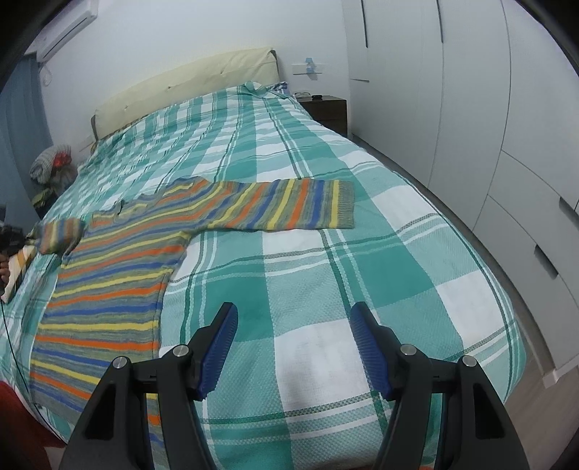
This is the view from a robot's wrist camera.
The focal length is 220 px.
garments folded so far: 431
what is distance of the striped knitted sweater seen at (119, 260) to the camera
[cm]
The depth is 29.8 cm.
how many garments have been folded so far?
431 garments
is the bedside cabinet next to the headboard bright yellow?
no, it's dark brown
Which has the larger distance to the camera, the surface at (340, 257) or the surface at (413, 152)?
The surface at (413, 152) is farther.
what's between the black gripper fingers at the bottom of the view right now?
nothing, they're empty
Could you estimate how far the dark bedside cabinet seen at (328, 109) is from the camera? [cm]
About 142.7 cm.
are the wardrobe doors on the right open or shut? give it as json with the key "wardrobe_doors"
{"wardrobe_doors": "shut"}
